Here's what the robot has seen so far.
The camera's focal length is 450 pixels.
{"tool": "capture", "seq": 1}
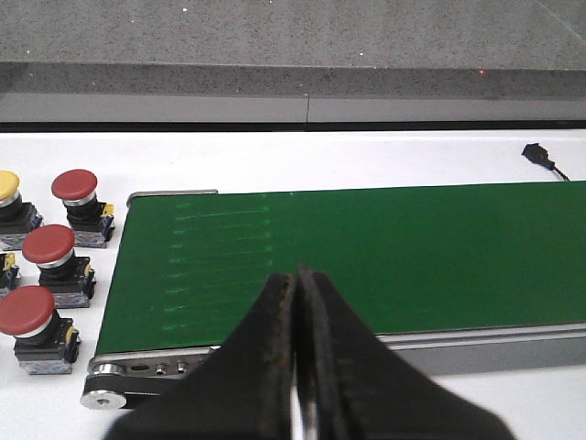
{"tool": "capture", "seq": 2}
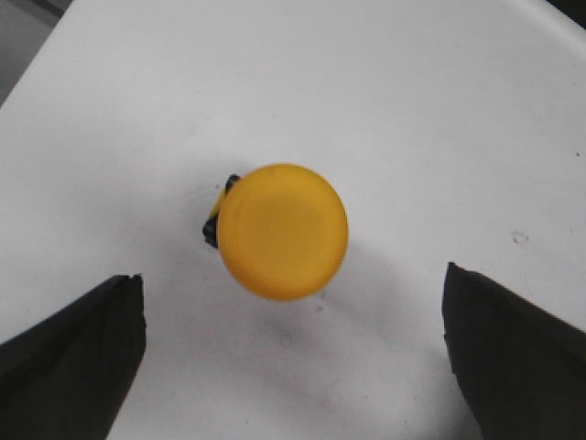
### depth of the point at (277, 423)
0.198 meters

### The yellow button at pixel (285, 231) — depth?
0.128 meters

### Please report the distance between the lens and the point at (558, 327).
0.075 meters

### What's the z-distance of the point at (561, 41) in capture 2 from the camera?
0.240 meters

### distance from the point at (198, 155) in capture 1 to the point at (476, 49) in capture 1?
0.378 meters

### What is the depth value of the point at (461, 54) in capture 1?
0.569 meters

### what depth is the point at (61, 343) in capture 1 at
0.336 meters

